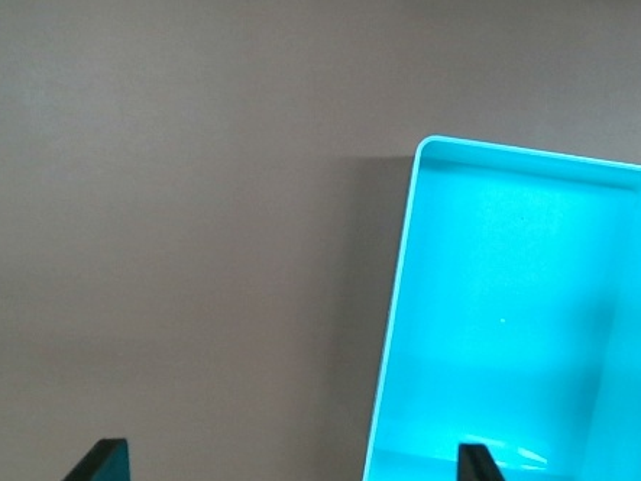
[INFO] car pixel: Can't see any car
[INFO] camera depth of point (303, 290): 558 mm
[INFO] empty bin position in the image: (563, 162)
